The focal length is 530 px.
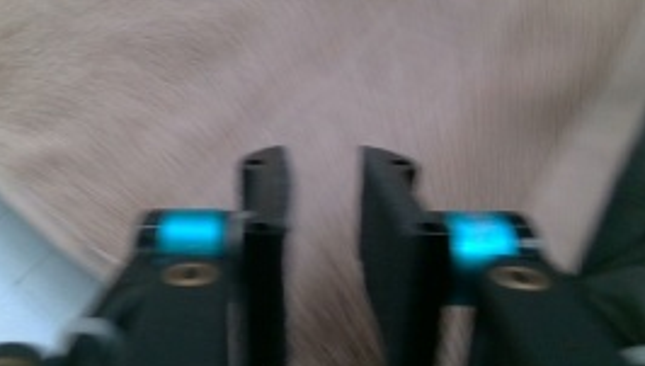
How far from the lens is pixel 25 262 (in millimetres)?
156

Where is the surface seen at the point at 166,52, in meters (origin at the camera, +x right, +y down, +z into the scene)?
(-0.063, -0.053, 0.205)

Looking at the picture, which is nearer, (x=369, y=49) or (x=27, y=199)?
(x=27, y=199)

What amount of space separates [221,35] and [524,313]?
17.7 centimetres

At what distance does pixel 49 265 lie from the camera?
0.515 feet

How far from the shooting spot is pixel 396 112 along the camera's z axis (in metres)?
0.203

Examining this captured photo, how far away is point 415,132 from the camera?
7.83 inches

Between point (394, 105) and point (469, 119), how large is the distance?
2.9 cm

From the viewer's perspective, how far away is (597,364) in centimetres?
5.9

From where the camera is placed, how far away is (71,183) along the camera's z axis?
170mm

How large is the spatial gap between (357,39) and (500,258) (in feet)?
0.520

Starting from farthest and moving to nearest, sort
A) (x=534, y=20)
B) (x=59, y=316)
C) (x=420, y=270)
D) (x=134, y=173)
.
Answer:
(x=534, y=20)
(x=134, y=173)
(x=59, y=316)
(x=420, y=270)

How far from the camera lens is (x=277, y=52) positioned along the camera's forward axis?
212mm

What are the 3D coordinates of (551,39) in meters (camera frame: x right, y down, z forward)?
(0.098, -0.062, 0.234)

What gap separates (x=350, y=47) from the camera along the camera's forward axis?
8.60 inches

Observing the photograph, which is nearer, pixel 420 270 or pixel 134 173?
pixel 420 270

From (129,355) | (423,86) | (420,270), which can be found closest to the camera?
(129,355)

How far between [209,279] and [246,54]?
0.156m

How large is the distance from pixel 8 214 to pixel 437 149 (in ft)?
0.493

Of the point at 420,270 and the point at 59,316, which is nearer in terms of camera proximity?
the point at 420,270

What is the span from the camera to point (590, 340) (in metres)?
0.062

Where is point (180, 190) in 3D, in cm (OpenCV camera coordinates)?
(-4.8, 0.2, 17.3)

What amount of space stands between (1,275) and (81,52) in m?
0.094
